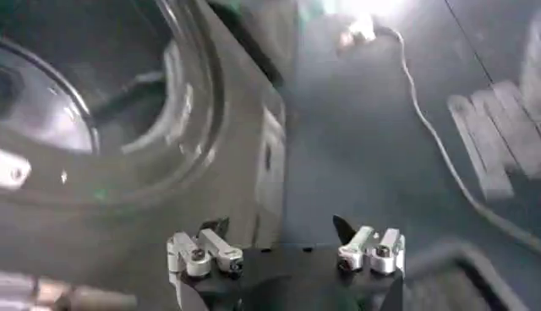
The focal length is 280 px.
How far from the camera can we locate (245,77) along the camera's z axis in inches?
28.21

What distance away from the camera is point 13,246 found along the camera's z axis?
28.7 centimetres

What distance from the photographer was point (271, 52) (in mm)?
856

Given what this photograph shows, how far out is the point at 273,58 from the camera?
0.864 m

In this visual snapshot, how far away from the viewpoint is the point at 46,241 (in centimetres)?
31.0

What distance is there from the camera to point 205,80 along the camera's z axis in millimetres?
559

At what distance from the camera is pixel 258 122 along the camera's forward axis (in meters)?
0.723

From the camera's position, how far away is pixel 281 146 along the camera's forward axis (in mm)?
803

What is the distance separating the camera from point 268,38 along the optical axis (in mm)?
845

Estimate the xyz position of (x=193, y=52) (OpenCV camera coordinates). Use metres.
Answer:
(-0.152, -0.209, 0.547)

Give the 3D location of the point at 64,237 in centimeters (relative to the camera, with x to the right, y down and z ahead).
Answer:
(-24.3, 9.2, 32.5)
